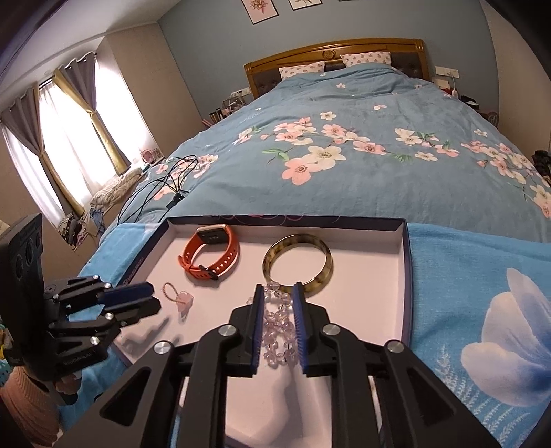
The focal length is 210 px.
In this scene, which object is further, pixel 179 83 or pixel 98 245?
pixel 179 83

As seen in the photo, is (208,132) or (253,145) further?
(208,132)

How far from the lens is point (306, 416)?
10.1 centimetres

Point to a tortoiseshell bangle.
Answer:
(298,264)

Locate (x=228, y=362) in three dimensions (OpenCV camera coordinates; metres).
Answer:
(-0.017, 0.044, 0.065)

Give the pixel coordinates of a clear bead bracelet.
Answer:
(277, 327)

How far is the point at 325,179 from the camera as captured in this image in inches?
15.06

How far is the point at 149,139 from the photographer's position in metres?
1.940

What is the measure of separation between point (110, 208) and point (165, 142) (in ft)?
3.316

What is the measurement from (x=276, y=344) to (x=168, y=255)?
0.664 feet

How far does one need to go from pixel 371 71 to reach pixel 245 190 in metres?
1.554

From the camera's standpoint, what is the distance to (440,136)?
0.454 metres

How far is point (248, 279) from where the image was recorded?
198 mm

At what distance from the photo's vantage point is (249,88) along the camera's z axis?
1.922 m

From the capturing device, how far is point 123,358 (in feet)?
0.542

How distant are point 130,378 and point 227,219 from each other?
7.81 inches

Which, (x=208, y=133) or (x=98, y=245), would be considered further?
(x=98, y=245)

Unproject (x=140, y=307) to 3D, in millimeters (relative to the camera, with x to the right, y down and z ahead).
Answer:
(-116, 59, 147)

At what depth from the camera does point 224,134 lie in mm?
977
